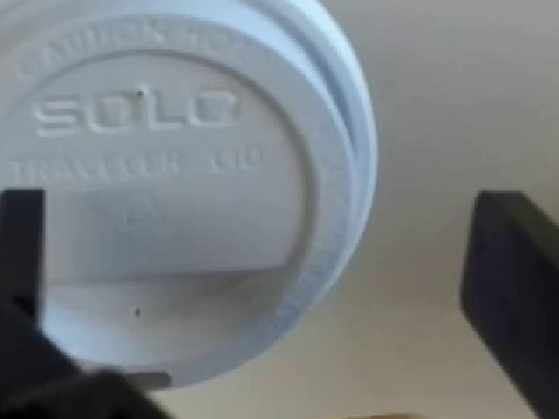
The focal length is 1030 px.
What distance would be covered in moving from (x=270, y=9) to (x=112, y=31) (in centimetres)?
2.7

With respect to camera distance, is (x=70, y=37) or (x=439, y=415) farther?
(x=439, y=415)

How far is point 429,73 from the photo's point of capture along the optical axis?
0.34 m

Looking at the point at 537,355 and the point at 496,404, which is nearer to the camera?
the point at 537,355

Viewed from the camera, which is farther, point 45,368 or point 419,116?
point 419,116

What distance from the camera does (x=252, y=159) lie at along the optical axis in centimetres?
17.8

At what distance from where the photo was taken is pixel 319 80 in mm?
177

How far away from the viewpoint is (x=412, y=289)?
380mm

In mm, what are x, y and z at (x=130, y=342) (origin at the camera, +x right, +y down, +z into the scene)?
(-28, 25, 192)

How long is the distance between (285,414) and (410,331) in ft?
0.18

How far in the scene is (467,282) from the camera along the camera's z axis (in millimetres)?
175

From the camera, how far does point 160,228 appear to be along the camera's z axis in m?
0.18

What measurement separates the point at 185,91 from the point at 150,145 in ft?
0.04

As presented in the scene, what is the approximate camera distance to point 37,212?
5.77 inches

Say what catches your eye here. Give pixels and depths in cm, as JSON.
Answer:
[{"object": "lid", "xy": [146, 118], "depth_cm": 17.0}]

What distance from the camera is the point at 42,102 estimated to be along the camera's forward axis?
0.17 meters

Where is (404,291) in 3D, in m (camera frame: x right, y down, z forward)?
(0.042, 0.028, 0.379)

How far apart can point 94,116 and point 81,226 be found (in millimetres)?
22
